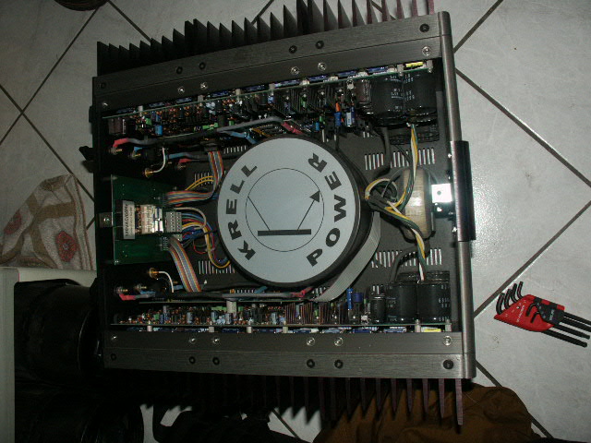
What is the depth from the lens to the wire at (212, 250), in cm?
74.3
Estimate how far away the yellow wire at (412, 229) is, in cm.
59.7
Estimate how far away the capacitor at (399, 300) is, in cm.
54.0
